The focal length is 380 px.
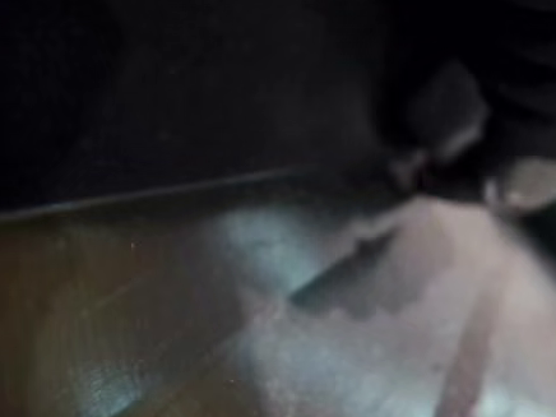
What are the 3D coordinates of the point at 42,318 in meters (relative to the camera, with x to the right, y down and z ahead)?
(-0.030, 0.014, 0.048)

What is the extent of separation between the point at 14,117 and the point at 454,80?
73mm

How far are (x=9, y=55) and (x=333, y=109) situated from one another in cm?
5.5

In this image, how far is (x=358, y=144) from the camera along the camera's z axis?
0.09m

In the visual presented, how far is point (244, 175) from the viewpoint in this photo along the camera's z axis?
7.5 cm

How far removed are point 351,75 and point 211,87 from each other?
28mm

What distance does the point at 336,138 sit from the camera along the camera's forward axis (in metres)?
0.08

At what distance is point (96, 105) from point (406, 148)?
6.9cm

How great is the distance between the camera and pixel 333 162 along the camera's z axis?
8.8 centimetres

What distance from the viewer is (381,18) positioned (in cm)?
6.8

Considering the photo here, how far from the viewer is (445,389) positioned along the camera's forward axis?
92 millimetres

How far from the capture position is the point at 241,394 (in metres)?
0.07

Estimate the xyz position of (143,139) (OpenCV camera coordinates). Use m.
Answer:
(-0.021, -0.011, 0.059)

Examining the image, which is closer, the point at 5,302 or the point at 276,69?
the point at 5,302

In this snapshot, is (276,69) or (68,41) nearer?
(68,41)

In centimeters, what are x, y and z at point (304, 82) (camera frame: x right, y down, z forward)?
(0.5, -2.3, 7.3)

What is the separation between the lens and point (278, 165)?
8.0 cm

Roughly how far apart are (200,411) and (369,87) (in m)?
0.07

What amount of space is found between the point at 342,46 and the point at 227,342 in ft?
0.19

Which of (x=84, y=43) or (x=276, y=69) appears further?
(x=276, y=69)

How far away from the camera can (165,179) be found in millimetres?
64
